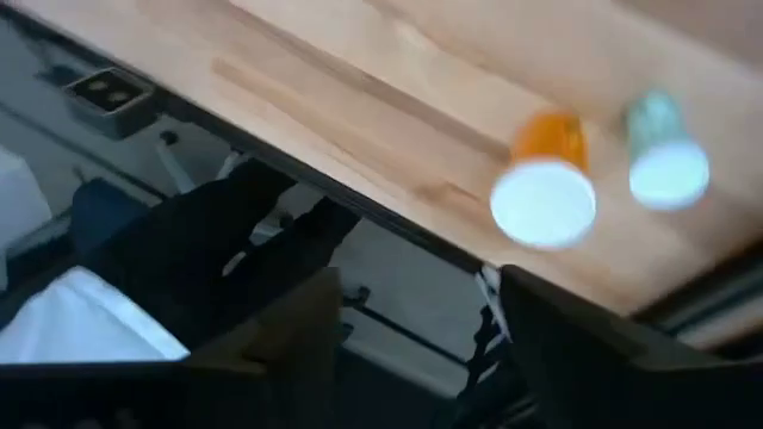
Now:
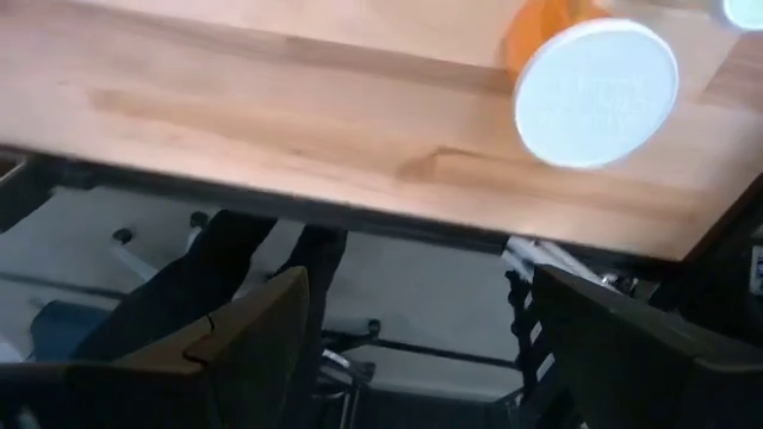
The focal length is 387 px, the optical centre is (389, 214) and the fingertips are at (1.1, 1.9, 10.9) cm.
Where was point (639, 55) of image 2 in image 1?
[576, 197]
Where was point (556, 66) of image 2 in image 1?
[524, 180]
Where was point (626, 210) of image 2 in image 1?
[576, 274]
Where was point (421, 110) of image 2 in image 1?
[444, 153]
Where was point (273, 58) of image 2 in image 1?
[350, 84]
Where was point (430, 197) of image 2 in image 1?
[435, 216]
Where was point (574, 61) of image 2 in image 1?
[537, 183]
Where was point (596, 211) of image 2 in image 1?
[555, 267]
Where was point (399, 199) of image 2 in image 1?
[410, 209]
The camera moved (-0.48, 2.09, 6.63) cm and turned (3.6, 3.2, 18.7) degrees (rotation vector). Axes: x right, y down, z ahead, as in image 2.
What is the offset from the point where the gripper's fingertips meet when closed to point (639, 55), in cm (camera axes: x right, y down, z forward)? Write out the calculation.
Same point in image 1: (576, 197)
Lens distortion: small
Corrected for the turn = (576, 197) rotated by (-3.6, -3.2, -18.7) degrees = (539, 167)
Disparity in y = 167 - 55 = 112 px
Pixels from centre = 167 - 214 = -47 px
Depth = (focal length · move down - pixels from centre · move ahead) / disparity = (387 · 2.09 - (-47) · 6.63) / 112 = (808.83 - (-311.61)) / 112 = 1120.44 / 112 = 10.0 cm
Right of the camera = (x - centre x) · depth / focal length = (639 - 389) · 10.0 / 387 = 6.5 cm
Down from the camera = (y - centre y) · depth / focal length = (55 - 214) · 10.0 / 387 = -4.1 cm
From the fingertips = (right, down, depth) - fingertips = (6.5, -4.1, 10.0) - (1.1, 1.9, 10.9) = (5.4, -6.0, -0.9) cm
Between the fingers? no
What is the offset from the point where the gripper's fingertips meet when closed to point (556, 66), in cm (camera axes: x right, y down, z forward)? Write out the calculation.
Same point in image 1: (524, 180)
Lens distortion: small
Corrected for the turn = (524, 180) rotated by (-3.6, -3.2, -18.7) degrees = (486, 167)
Disparity in y = 167 - 66 = 101 px
Pixels from centre = 167 - 214 = -47 px
Depth = (focal length · move down - pixels from centre · move ahead) / disparity = (387 · 2.09 - (-47) · 6.63) / 101 = (808.83 - (-311.61)) / 101 = 1120.44 / 101 = 11.1 cm
Right of the camera = (x - centre x) · depth / focal length = (556 - 389) · 11.1 / 387 = 4.8 cm
Down from the camera = (y - centre y) · depth / focal length = (66 - 214) · 11.1 / 387 = -4.2 cm
From the fingertips = (right, down, depth) - fingertips = (4.8, -4.2, 11.1) - (1.1, 1.9, 10.9) = (3.7, -6.1, 0.2) cm
Between the fingers? no
